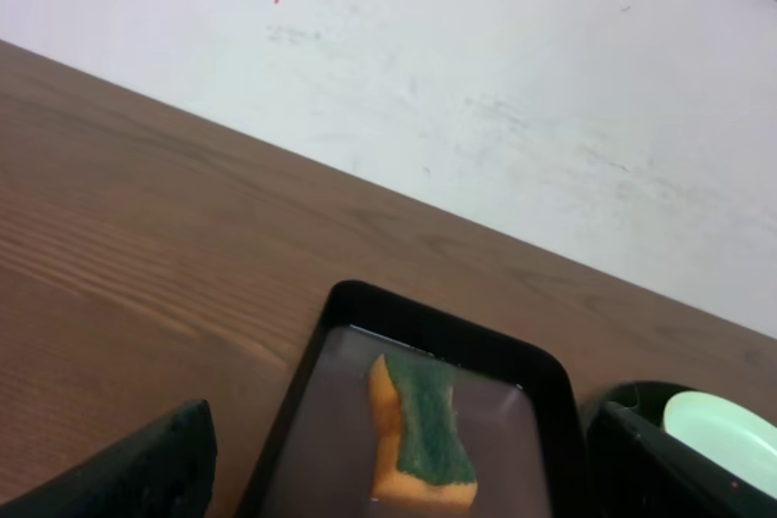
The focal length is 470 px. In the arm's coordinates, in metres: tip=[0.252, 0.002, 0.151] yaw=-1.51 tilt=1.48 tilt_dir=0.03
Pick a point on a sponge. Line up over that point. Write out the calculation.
Sponge: pixel (423, 469)
Going straight down, the gripper lands: below the picture
Error right in the picture ≈ 0.064 m
Error up in the picture ≈ 0.090 m
Picture right, in the arm's axes = (cos(yaw), sin(yaw)) = (cos(-1.51), sin(-1.51)) = (0.061, -0.998)
Picture up, in the arm's axes = (-sin(yaw), cos(yaw)) = (0.998, 0.061)
Move = error right · picture right + error up · picture up = 0.064 · (0.061, -0.998) + 0.090 · (0.998, 0.061) = (0.094, -0.058) m
Target = tip + move = (0.252, 0.002) + (0.094, -0.058) = (0.346, -0.056) m
Length of the move = √(0.094² + (-0.058)²) = 0.110 m
Already lined up (within 0.02 m)? 0.110 ≥ 0.02, so no
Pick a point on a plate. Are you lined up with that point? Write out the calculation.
Plate: pixel (727, 433)
Going straight down, the gripper lands: below the picture
Error right in the picture ≈ 0.369 m
Error up in the picture ≈ 0.210 m
Picture right, in the arm's axes = (cos(yaw), sin(yaw)) = (cos(-1.51), sin(-1.51)) = (0.061, -0.998)
Picture up, in the arm's axes = (-sin(yaw), cos(yaw)) = (0.998, 0.061)
Move = error right · picture right + error up · picture up = 0.369 · (0.061, -0.998) + 0.210 · (0.998, 0.061) = (0.232, -0.355) m
Target = tip + move = (0.252, 0.002) + (0.232, -0.355) = (0.484, -0.353) m
Length of the move = √(0.232² + (-0.355)²) = 0.424 m
Lined up (within 0.02 m)? 0.424 ≥ 0.02, so no
